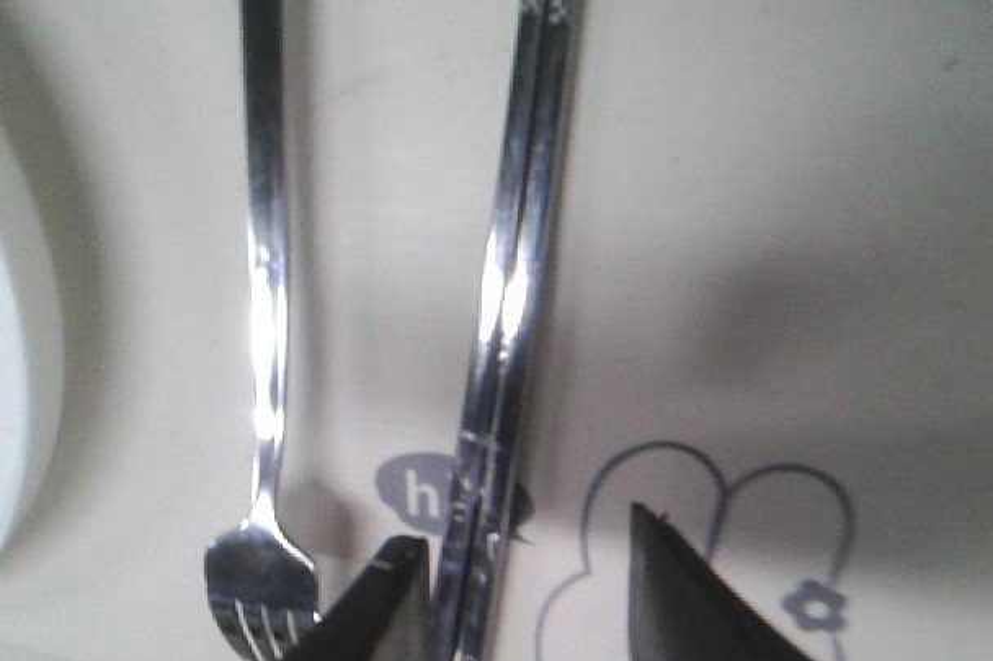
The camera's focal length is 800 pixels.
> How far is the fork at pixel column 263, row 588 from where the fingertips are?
6.5 cm
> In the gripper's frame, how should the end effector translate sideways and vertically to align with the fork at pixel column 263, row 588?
left by 5.2 cm; down by 2.2 cm
